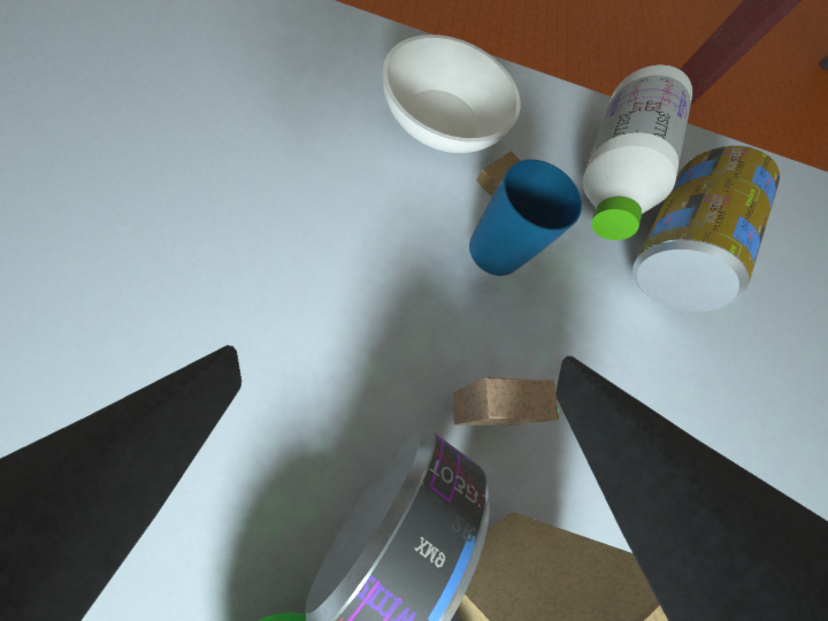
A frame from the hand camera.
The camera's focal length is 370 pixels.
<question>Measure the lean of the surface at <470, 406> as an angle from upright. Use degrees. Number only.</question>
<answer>0</answer>
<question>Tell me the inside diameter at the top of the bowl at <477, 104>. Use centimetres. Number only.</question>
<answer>10</answer>
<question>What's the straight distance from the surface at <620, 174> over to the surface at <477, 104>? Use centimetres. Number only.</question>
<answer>13</answer>
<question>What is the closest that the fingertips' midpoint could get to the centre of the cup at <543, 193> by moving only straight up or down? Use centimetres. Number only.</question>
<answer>15</answer>
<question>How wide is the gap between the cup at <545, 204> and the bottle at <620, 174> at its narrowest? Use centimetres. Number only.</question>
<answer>4</answer>
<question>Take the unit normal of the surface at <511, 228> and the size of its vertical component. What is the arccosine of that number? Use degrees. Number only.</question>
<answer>88</answer>
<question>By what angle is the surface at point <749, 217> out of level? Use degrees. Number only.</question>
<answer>4</answer>
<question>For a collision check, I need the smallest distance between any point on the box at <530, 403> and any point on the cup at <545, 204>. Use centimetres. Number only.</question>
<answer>8</answer>
